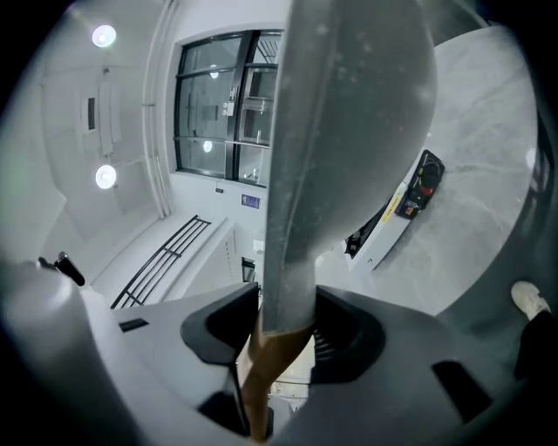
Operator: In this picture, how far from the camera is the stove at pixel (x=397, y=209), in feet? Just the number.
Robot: 0.7
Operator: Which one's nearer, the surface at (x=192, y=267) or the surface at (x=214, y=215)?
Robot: surface at (x=192, y=267)
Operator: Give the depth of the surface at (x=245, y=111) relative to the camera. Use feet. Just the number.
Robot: 7.1
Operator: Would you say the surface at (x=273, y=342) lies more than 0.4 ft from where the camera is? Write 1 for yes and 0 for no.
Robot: 0
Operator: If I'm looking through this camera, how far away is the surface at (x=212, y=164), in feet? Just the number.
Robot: 9.8
